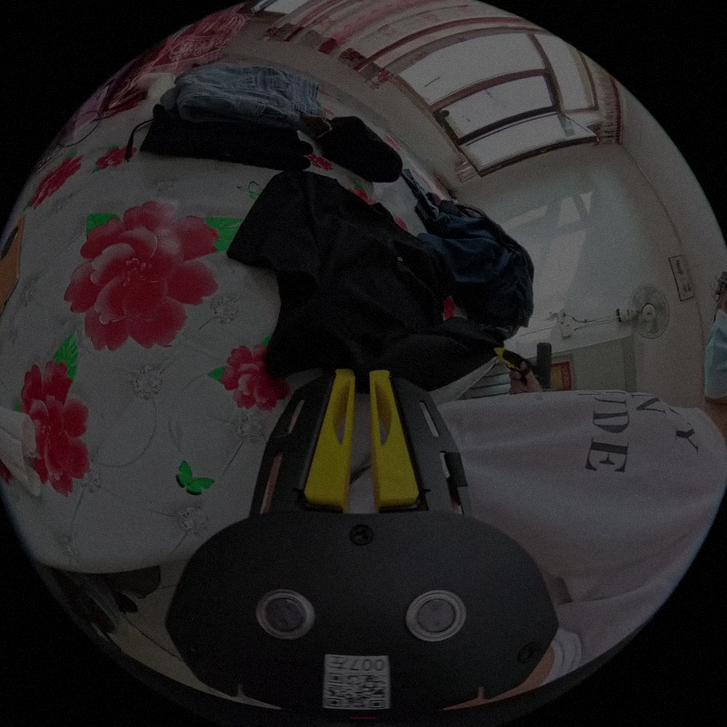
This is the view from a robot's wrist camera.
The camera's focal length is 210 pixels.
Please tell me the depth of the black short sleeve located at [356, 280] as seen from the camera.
About 43.0 cm.

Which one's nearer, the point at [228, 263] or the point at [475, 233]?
The point at [228, 263].

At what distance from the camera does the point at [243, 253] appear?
About 25.3 cm.

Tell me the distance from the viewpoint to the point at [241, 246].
About 25.1 cm.

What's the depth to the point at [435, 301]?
About 61.4 cm.

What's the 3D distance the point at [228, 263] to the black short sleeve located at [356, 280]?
About 25.9 cm.

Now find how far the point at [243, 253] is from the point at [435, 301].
About 53.3 cm.

